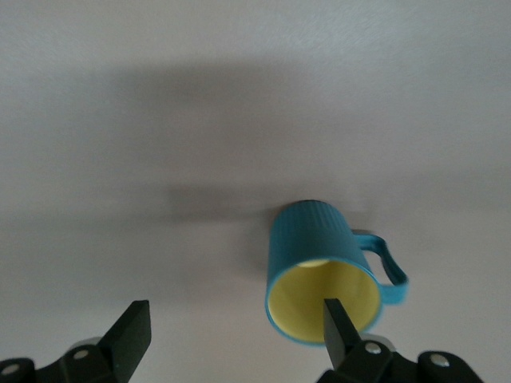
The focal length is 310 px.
Is the cup at (x=302, y=274) right of the gripper or left of it?
Right.
How much reach is still needed along the approach axis to get level with the cup at (x=302, y=274)? A rough figure will do.
13 centimeters.
